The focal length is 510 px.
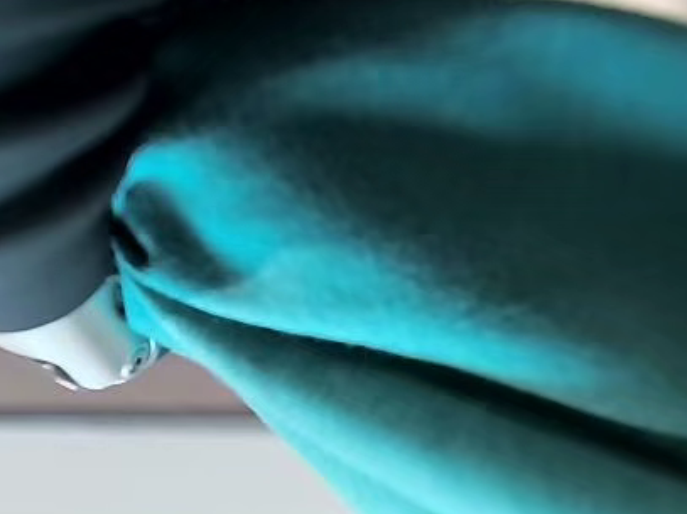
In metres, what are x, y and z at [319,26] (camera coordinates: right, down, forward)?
(-0.004, -0.030, 0.073)

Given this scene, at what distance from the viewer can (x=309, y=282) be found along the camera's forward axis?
70 mm

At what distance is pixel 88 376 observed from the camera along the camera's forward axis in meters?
0.111

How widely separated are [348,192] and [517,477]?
0.133 feet

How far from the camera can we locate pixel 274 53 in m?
0.073

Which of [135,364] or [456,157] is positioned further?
[135,364]

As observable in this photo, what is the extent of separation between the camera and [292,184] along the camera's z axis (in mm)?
69

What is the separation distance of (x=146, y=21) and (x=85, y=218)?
2.8cm

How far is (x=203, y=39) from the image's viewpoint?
7.6cm

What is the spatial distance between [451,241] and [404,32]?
2.7 centimetres

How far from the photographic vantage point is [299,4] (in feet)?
0.244

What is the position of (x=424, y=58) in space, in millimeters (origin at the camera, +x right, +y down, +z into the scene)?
(9, -23, 68)

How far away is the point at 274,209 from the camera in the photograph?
0.231 feet

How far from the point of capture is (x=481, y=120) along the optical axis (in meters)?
0.068

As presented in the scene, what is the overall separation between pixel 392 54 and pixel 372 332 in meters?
0.034

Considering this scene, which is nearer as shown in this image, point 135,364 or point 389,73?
point 389,73

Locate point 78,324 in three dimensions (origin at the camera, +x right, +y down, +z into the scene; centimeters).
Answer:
(-5.4, 1.3, 9.7)

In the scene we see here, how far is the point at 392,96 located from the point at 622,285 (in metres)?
0.034

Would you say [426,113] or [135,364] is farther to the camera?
[135,364]

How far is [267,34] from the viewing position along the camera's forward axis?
0.245 feet
